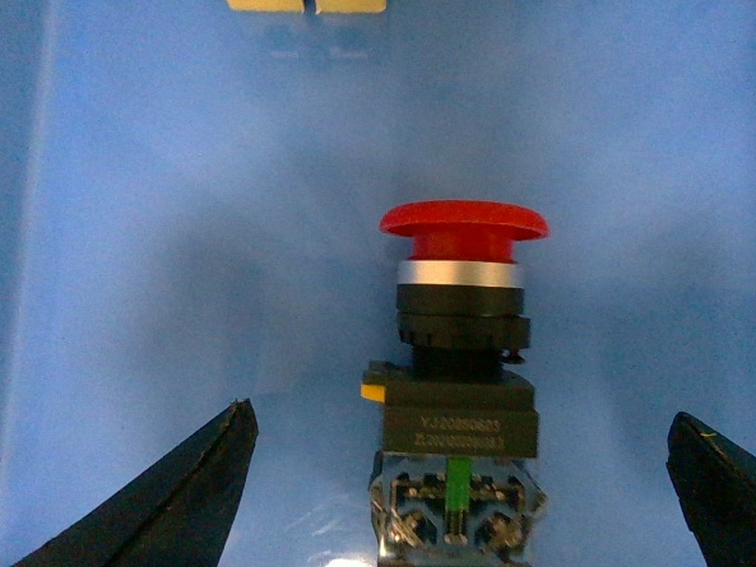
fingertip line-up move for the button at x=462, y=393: 2mm to the right, then 0mm up
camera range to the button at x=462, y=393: 105mm
